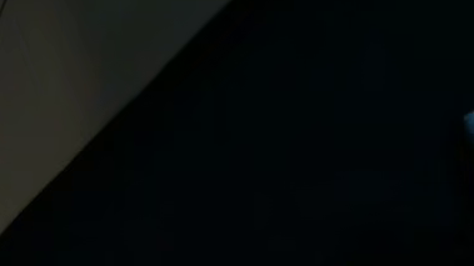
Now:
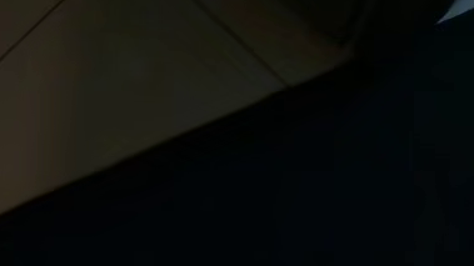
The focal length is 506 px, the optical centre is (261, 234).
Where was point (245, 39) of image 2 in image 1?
out of view
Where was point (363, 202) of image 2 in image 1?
[419, 23]
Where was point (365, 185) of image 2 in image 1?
[416, 3]
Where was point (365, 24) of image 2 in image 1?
out of view
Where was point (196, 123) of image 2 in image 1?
[218, 3]
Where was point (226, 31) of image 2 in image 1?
out of view
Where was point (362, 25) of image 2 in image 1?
out of view
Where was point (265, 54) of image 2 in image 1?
out of view
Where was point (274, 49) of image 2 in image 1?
out of view
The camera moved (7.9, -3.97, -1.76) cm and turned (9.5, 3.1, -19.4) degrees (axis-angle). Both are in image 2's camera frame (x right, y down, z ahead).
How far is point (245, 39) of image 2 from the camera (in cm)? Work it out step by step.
Same point in image 1: out of view, so can't triangulate
Depth ≈ 67.8 cm
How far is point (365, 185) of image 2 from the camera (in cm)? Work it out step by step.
Same point in image 1: (416, 3)
Lens distortion: small
Corrected for the turn = (416, 3) rotated by (-9.5, -3.1, 19.4) degrees = (430, 154)
Shift in x = 430 − 365 = 65 px
Pixels from centre = 430 − 261 = 169 px
Depth = (focal length × move right − pixels from centre × move ahead) ÷ shift = (506 × 7.9 − 169 × (-1.76)) ÷ 65 = (3997.4 − (-297.44)) ÷ 65 = 4294.84 ÷ 65 = 66.1 cm
